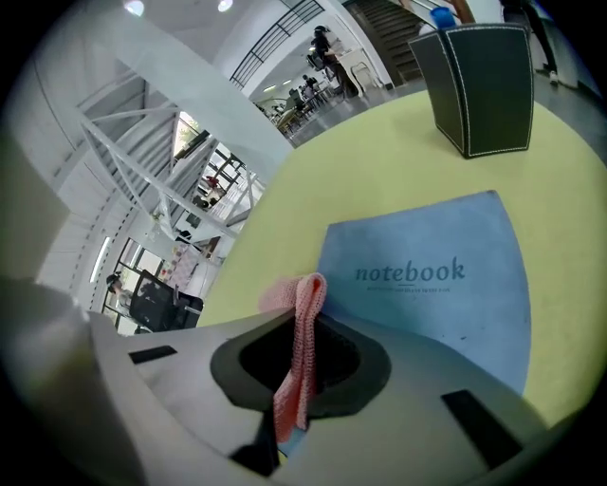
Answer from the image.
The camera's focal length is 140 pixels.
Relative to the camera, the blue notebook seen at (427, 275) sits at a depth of 70 mm.
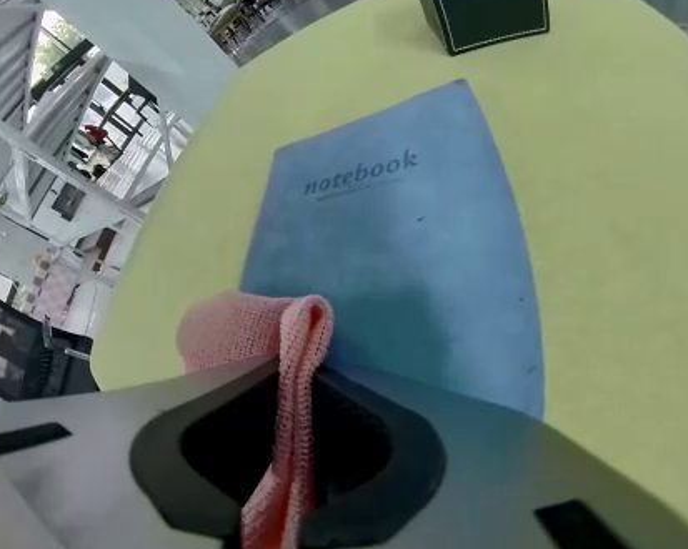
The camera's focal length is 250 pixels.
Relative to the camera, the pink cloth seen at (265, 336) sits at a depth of 109 mm.
